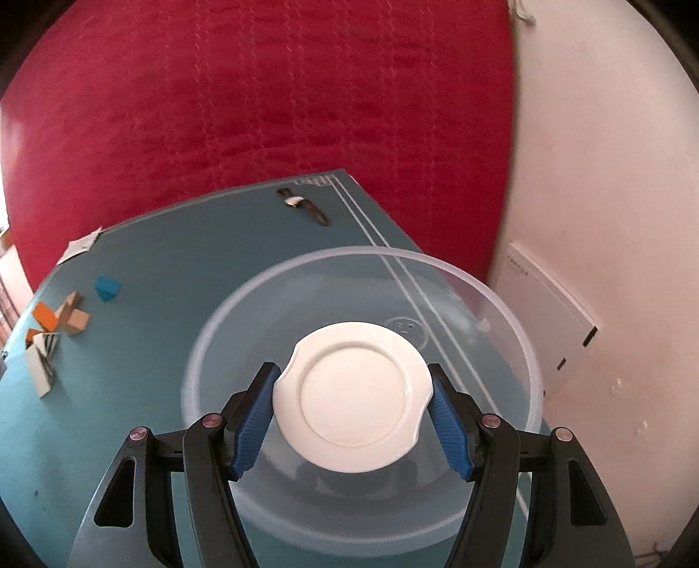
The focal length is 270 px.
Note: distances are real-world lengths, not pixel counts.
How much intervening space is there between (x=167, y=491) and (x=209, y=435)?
28 mm

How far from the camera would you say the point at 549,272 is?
59.3cm

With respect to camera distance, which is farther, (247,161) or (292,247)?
(247,161)

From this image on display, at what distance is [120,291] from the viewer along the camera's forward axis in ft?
0.871

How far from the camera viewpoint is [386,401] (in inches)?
4.02

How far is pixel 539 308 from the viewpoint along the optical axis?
0.638 metres

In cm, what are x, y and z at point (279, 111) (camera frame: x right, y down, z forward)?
(-14.7, -38.5, 45.6)

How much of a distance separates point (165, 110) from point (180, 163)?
140 millimetres

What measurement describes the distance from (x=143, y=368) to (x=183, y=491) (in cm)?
12.0

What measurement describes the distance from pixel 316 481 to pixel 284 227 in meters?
0.312

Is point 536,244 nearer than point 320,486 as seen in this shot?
No

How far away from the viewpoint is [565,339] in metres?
0.537

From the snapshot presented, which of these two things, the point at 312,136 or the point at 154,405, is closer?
the point at 154,405

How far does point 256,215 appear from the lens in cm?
39.7

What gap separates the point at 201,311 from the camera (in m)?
0.232

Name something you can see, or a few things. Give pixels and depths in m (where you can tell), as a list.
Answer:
- wristwatch (304, 206): 0.388 m
- clear plastic bowl (219, 350)
- white ceramic lid (353, 396): 0.105 m

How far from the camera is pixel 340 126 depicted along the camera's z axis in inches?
19.77

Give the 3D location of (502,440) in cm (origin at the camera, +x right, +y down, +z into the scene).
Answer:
(4.6, 4.3, 6.2)
